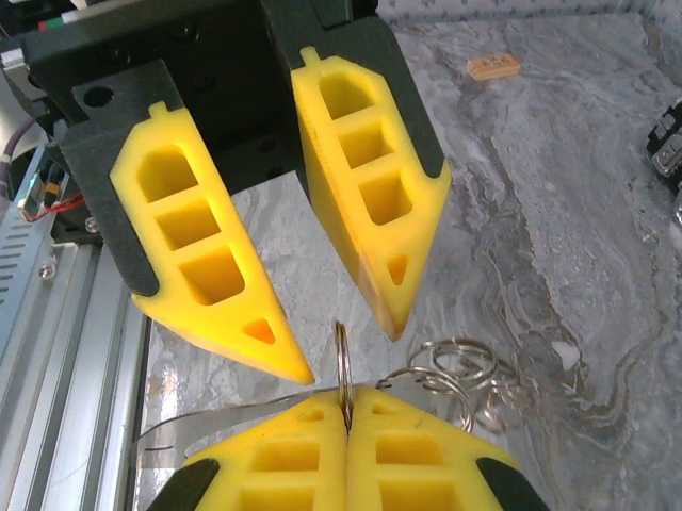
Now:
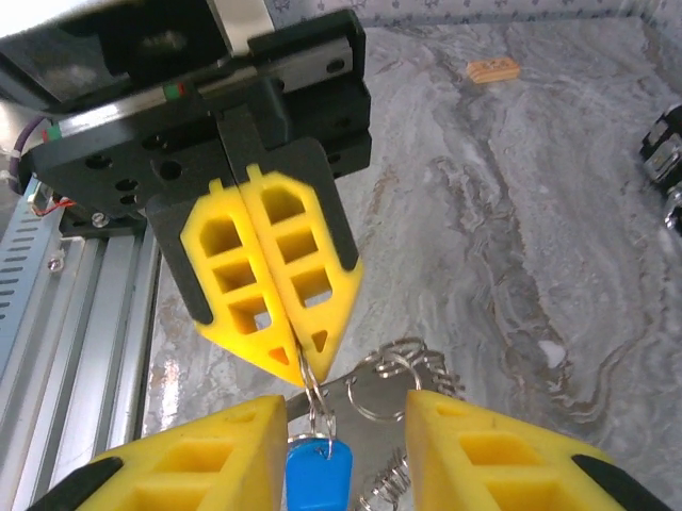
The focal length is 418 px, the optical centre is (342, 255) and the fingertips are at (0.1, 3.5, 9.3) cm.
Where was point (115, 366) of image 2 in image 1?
[111, 377]
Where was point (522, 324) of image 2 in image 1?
[534, 324]
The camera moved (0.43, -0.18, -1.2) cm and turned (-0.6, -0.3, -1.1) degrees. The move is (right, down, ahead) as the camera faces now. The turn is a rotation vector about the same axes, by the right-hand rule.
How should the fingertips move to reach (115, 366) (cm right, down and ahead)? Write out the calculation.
Same point in image 1: (111, 377)
Lens distortion: small
Corrected for the turn = (111, 377) rotated by (0.6, 0.3, 1.1) degrees = (112, 368)
Disparity in x = 112 - 115 = -3 px, too small to triangulate
Depth by eye ≈ 29.1 cm
Right of the camera ≈ -16.0 cm
Down from the camera ≈ 7.8 cm
Offset = (right, down, depth) - fingertips = (-16.0, 7.8, 29.1) - (0.1, 3.5, 9.3) = (-16.1, 4.3, 19.8) cm
Is that point where the fingertips would close? no
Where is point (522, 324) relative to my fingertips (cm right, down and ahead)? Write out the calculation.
Same point in image 1: (534, 324)
Lens distortion: small
Corrected for the turn = (534, 324) rotated by (0.6, 0.3, 1.1) degrees = (535, 323)
Disparity in x = 535 - 522 = 13 px
Pixels from centre = 535 - 342 = 193 px
Depth = (focal length · move right - pixels from centre · move ahead) / disparity = (418 · 0.43 - 193 · (-1.2)) / 13 = (179.74 - (-231.6)) / 13 = 411.34 / 13 = 31.6 cm
Right of the camera ≈ 13.8 cm
Down from the camera ≈ 5.2 cm
Offset = (right, down, depth) - fingertips = (13.8, 5.2, 31.6) - (0.1, 3.5, 9.3) = (13.7, 1.7, 22.3) cm
Is that point where the fingertips would close? no
